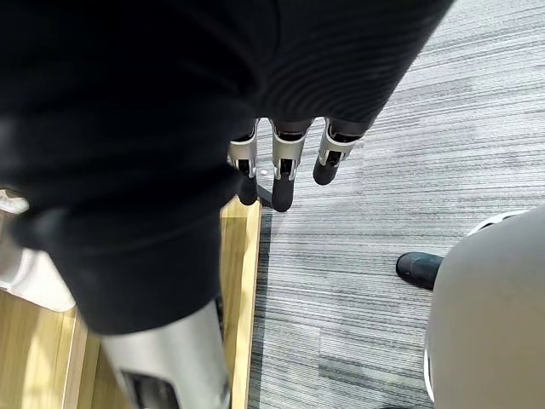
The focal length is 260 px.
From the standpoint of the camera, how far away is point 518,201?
1.489ft

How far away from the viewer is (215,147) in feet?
0.169

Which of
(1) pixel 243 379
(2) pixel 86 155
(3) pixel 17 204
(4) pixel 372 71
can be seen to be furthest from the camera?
(1) pixel 243 379

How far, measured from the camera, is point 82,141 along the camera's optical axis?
40 millimetres

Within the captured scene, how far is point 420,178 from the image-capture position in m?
0.529

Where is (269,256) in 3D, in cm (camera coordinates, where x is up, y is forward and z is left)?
(-10.6, 65.3, -1.1)

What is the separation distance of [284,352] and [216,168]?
631 mm

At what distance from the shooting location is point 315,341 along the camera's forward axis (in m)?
0.566

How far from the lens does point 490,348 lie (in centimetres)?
11.3

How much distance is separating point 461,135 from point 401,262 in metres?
0.281

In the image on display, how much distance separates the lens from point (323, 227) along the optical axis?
0.603m

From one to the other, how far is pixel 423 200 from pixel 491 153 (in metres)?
0.145

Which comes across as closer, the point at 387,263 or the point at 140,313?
the point at 140,313

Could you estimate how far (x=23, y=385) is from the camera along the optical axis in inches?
10.70

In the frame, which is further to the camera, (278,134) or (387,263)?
(387,263)

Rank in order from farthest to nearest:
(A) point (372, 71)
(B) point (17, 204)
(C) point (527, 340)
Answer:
(B) point (17, 204)
(C) point (527, 340)
(A) point (372, 71)

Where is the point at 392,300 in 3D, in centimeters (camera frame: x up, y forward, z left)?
(-17.0, 51.2, -25.4)

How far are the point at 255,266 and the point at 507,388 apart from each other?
0.483 m

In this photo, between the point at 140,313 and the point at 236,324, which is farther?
the point at 236,324

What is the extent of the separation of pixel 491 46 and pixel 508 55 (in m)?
0.039

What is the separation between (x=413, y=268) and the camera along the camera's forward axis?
489 millimetres

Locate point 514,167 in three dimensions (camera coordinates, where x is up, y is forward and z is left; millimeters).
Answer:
(88, 465, -457)

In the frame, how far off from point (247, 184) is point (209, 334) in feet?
0.345
